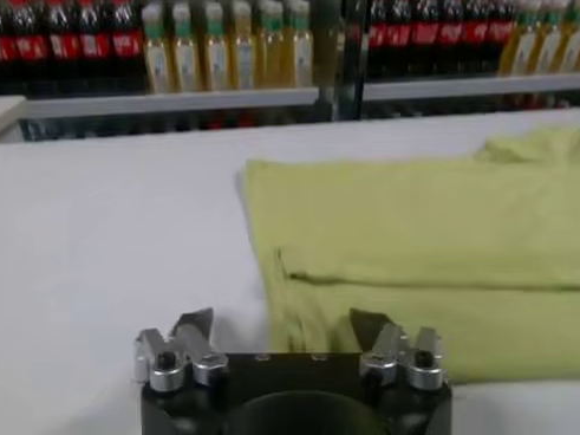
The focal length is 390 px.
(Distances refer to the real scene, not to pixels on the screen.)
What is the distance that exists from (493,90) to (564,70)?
0.760ft

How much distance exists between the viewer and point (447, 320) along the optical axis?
246 mm

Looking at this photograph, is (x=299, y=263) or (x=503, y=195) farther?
(x=503, y=195)

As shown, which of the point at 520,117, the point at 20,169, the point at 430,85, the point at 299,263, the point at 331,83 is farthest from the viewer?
the point at 430,85

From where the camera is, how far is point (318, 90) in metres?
1.02

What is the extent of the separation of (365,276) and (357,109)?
2.567 feet

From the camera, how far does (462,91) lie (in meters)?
1.12

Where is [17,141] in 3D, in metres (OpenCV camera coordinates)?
(-0.511, -0.143, 0.683)

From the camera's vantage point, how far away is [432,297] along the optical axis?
0.865ft

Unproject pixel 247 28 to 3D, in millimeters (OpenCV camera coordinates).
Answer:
(-106, -463, 945)

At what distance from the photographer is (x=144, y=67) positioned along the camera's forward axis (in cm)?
93.7

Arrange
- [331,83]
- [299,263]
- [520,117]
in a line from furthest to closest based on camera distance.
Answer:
[331,83]
[520,117]
[299,263]

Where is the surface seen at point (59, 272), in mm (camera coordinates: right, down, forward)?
(-170, 40, 271)

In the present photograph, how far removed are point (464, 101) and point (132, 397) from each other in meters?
1.47

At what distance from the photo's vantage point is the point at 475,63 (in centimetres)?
112.0

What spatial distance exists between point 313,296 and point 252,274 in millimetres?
49

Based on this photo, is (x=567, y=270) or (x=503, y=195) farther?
(x=503, y=195)

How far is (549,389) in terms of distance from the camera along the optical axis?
0.709 feet

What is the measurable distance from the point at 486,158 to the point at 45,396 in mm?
472

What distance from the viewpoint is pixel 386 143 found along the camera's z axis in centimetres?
49.4

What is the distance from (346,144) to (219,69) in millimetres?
611

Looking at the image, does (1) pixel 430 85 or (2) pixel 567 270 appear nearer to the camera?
(2) pixel 567 270

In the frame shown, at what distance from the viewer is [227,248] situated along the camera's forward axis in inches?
12.02
